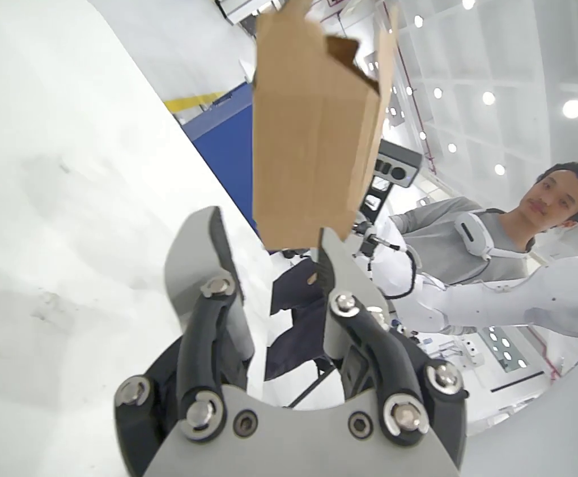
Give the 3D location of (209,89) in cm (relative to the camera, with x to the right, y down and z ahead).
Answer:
(-89.7, -169.1, 304.0)

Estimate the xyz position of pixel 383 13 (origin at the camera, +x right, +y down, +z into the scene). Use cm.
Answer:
(228.7, -546.1, 616.3)

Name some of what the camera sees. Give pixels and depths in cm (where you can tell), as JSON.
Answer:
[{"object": "person", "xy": [443, 252], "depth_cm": 94.4}, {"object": "carton", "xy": [310, 133]}]

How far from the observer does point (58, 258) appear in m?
0.218

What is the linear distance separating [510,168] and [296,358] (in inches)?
260.02

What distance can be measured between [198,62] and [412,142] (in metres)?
5.784

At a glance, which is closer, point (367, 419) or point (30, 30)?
point (367, 419)

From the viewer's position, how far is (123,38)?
5.811 feet

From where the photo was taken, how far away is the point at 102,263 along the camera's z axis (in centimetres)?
25.4

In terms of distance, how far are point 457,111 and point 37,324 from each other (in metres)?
7.574

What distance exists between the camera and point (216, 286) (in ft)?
0.299

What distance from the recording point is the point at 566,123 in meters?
3.940

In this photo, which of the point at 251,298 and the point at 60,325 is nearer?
the point at 60,325

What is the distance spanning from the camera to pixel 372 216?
388 millimetres

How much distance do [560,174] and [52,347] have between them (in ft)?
4.067

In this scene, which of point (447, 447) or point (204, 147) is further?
point (204, 147)

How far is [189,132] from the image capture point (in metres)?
1.245

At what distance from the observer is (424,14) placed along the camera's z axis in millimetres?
5233
